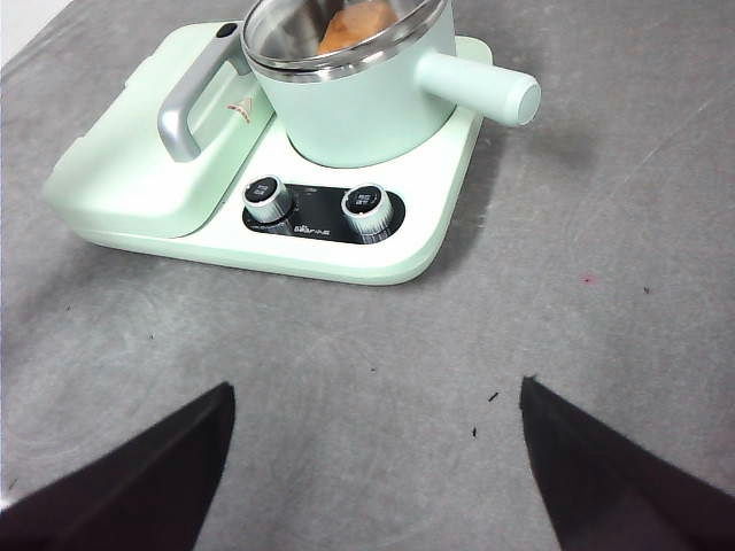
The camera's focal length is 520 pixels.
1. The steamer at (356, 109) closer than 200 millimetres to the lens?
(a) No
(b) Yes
(a) No
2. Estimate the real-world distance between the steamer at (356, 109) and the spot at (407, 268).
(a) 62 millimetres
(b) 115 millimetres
(b) 115 millimetres
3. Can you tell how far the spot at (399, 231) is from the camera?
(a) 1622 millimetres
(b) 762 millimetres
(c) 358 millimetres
(c) 358 millimetres
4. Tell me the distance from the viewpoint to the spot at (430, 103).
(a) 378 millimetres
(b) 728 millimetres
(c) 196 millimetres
(a) 378 millimetres
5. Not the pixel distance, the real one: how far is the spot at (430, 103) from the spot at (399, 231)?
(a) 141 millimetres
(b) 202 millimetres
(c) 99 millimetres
(c) 99 millimetres
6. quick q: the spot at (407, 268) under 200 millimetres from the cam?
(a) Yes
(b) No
(b) No
